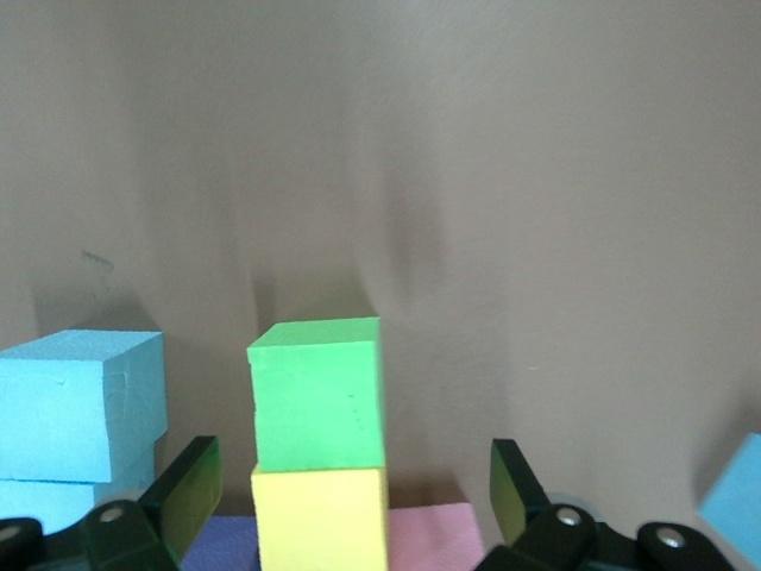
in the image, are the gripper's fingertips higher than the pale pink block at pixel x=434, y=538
yes
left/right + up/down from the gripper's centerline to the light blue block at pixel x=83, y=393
left by 0.130 m and up by 0.010 m
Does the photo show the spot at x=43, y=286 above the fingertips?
yes
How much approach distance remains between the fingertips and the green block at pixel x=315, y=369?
0.047 m
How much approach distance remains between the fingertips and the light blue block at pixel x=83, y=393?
0.050 m
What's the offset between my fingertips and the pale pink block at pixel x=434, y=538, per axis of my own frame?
right by 0.041 m, down by 0.101 m and forward by 0.111 m
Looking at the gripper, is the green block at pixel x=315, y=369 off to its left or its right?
left
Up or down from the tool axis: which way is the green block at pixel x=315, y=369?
up
